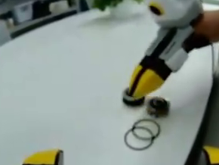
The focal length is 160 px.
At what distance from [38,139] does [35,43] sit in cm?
65.2

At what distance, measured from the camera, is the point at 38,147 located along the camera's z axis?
0.24 meters

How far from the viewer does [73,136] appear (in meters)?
0.25

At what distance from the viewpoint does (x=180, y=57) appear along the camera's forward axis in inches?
8.17

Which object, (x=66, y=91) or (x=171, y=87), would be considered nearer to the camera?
(x=171, y=87)

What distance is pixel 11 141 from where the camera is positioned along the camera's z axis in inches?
9.82

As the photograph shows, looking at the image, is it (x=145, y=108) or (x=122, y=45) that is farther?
(x=122, y=45)

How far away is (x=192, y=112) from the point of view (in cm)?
25.5

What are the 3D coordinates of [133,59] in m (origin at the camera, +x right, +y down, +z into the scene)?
(0.070, -0.066, 0.451)

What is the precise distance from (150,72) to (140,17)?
2.750ft

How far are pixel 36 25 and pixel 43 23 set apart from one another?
135 millimetres

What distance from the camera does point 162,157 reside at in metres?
0.20

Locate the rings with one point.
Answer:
(142, 133)

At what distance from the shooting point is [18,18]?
1.98m

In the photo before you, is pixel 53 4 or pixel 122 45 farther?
pixel 53 4

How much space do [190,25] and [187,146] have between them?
0.18 m

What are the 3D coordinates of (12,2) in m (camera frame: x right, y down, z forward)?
(-1.634, -1.258, 2.040)

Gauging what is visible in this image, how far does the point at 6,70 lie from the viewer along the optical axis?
53.1 centimetres
